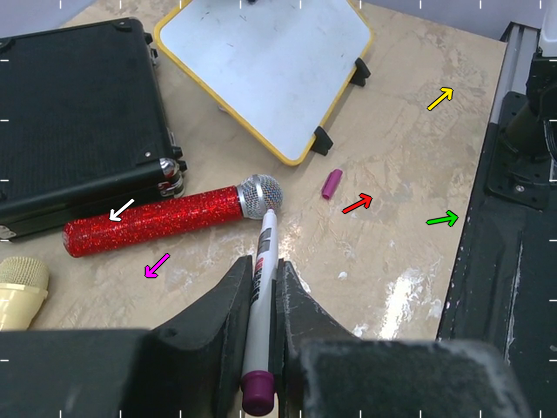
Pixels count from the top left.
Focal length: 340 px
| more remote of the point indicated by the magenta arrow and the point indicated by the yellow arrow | point indicated by the yellow arrow |
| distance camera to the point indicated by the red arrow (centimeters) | 41.6 |
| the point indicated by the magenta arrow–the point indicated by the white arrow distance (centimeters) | 7.1 |
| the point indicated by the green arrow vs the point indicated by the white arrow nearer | point indicated by the white arrow |
